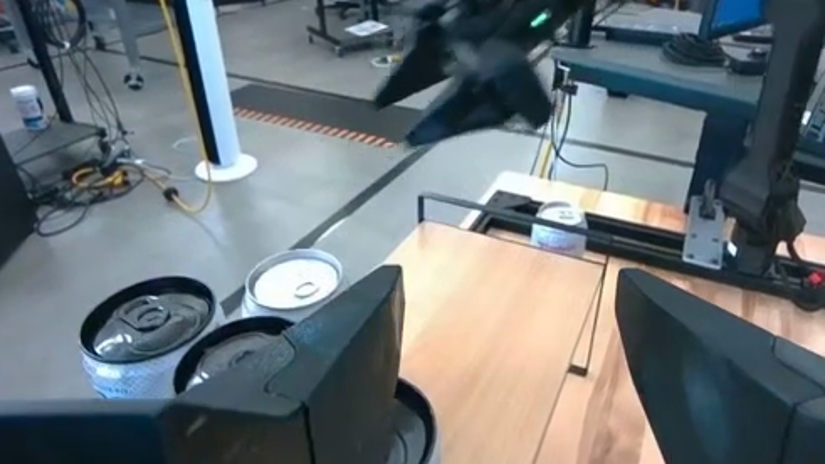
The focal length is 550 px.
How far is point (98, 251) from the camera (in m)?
2.212
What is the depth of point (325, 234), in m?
2.325
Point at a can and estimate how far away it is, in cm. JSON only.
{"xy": [145, 325], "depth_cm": 23.5}
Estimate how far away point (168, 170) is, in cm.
282.3
